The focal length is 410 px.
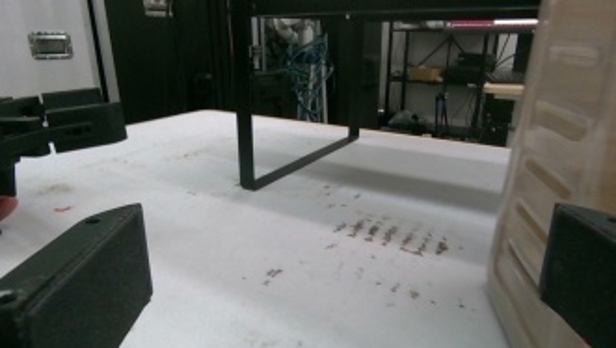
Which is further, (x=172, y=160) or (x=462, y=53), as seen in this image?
(x=462, y=53)

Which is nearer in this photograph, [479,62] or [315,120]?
[315,120]

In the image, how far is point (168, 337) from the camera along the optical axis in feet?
0.570

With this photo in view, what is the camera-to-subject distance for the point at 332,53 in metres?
2.564

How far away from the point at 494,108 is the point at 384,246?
177.7cm

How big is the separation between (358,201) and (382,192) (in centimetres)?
3.1

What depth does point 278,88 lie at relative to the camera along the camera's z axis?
7.205ft

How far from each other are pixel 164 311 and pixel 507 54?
321.9 centimetres

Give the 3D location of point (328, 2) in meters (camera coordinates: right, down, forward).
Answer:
(0.013, -0.110, 0.265)

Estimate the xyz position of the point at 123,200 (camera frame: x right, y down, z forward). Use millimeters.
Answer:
(-147, 21, 321)

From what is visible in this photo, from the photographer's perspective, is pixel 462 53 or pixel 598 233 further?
pixel 462 53

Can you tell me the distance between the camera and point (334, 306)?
0.637 ft

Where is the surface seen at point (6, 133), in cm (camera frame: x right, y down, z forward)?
(-16.7, -2.3, 22.2)

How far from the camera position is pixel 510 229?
170mm

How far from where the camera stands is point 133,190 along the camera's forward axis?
1.118ft

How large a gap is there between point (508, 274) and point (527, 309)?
2.2cm

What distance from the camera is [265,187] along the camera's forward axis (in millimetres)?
349

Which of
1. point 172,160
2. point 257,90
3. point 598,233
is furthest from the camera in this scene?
point 257,90

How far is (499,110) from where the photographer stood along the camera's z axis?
178.8 centimetres

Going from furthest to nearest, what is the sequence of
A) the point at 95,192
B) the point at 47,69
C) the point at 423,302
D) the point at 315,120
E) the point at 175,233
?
1. the point at 315,120
2. the point at 47,69
3. the point at 95,192
4. the point at 175,233
5. the point at 423,302

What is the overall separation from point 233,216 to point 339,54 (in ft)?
7.790

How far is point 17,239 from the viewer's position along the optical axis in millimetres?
261

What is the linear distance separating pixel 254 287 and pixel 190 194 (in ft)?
0.480
